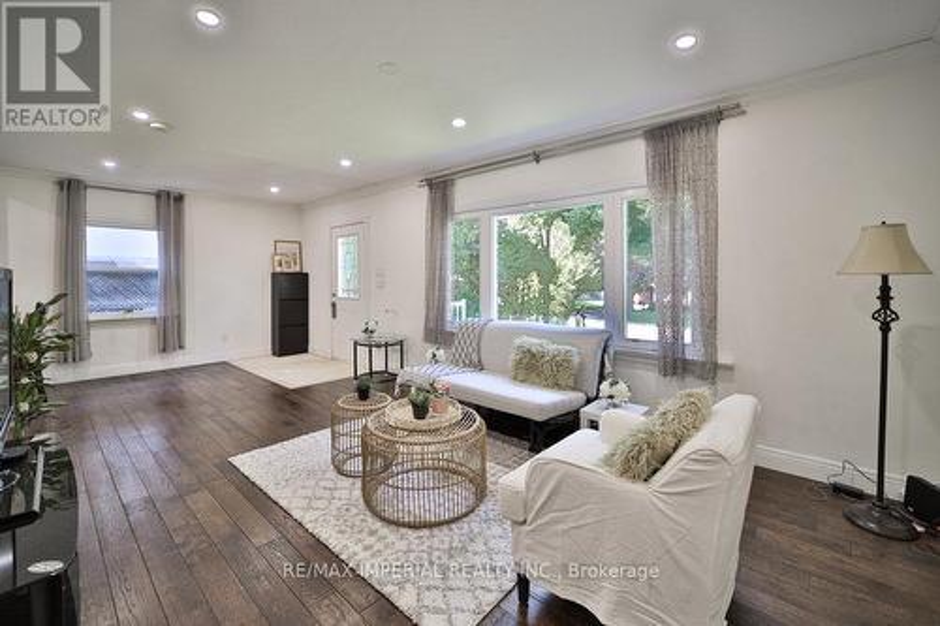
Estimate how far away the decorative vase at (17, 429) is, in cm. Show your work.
Opposite edges: (22, 416), (15, 443)
Real size ≈ 14.8 cm
Apparent size = sqrt((22 - 15)^2 + (443 - 416)^2) = 28 px
Focal length ≈ 420 px
Distance = focal length * real size / apparent size = 420 * 14.8 / 28 = 222.0 cm
